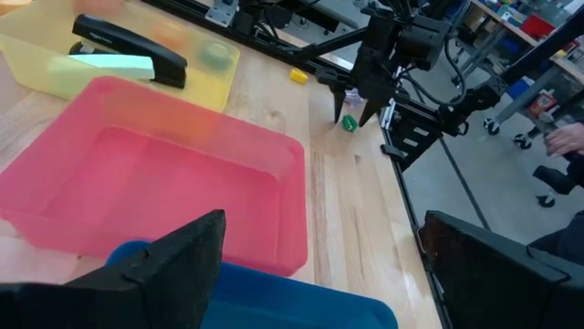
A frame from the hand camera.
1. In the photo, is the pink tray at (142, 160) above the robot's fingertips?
Yes.
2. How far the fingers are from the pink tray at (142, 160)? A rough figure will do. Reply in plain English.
Estimated at 31 cm.
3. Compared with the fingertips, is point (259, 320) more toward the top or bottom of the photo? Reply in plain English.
Point (259, 320) is closer to the bottom edge than the fingertips.
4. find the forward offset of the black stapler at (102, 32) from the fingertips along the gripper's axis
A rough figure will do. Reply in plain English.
Around 34 cm forward.
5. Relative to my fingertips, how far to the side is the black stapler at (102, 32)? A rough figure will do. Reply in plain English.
27 cm left, roughly.
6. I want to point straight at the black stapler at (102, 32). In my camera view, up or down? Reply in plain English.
It has to go up to point at the black stapler at (102, 32).
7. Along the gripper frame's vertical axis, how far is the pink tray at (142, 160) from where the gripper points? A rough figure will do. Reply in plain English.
The up/down offset of the pink tray at (142, 160) from the tool axis, in gripper coordinates, is 6 cm down.
